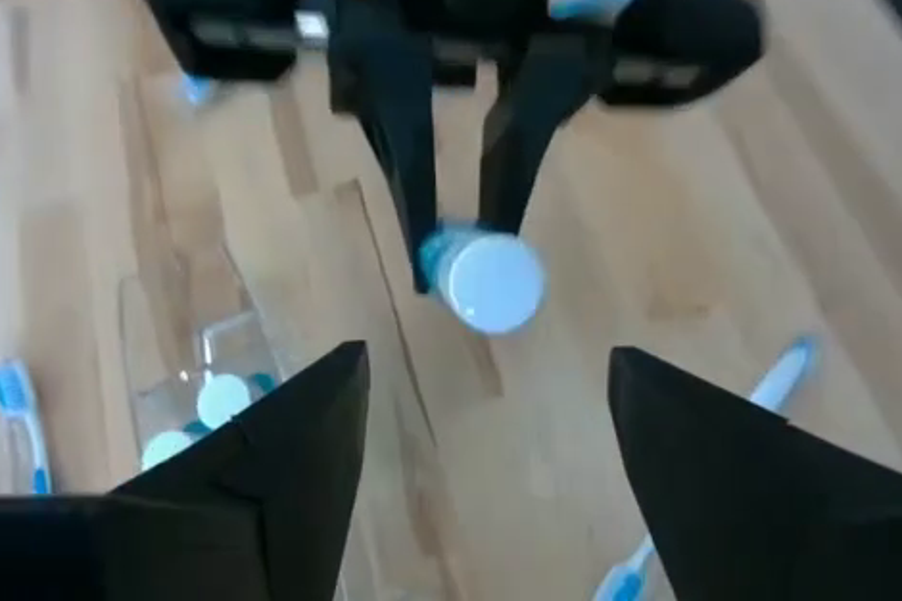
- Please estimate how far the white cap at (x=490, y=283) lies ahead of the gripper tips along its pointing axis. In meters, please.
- 0.041 m
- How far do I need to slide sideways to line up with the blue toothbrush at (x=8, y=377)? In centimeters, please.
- left by 25.9 cm
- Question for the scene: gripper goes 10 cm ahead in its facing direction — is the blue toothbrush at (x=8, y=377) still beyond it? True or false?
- true
